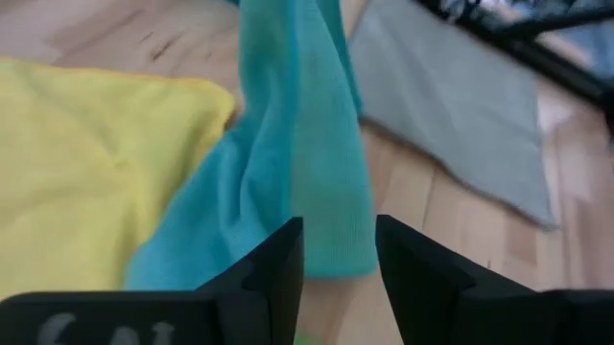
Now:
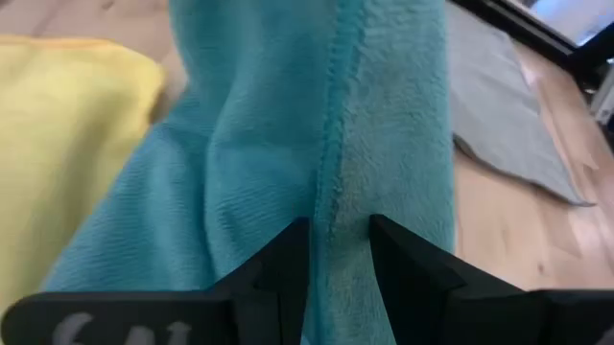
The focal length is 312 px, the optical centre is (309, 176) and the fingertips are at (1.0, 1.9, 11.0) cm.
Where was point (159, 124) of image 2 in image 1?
[229, 131]
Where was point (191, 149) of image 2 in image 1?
[243, 148]
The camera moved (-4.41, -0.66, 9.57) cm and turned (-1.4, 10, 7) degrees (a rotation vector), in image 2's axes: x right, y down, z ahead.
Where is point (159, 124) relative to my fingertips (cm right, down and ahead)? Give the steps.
Same point in image 1: (229, 131)
Lens distortion: small, but there's too little parallax to triangulate reliably
Estimated depth: about 14.6 cm
Right of the camera = (x - centre x) * depth / focal length = (159 - 309) * 14.6 / 312 = -7.0 cm
Down from the camera = (y - centre y) * depth / focal length = (124 - 176) * 14.6 / 312 = -2.4 cm
Offset = (right, down, depth) - fingertips = (-7.0, -2.4, 14.6) - (1.0, 1.9, 11.0) = (-8.0, -4.3, 3.6) cm
If I closed now, would that point be between the fingertips? no
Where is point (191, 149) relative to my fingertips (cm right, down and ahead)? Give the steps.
Same point in image 1: (243, 148)
Lens distortion: small, but there's too little parallax to triangulate reliably
Estimated depth: about 14.1 cm
Right of the camera = (x - centre x) * depth / focal length = (191 - 309) * 14.1 / 312 = -5.3 cm
Down from the camera = (y - centre y) * depth / focal length = (149 - 176) * 14.1 / 312 = -1.2 cm
Offset = (right, down, depth) - fingertips = (-5.3, -1.2, 14.1) - (1.0, 1.9, 11.0) = (-6.3, -3.1, 3.1) cm
If I closed now, would that point be between the fingertips? no
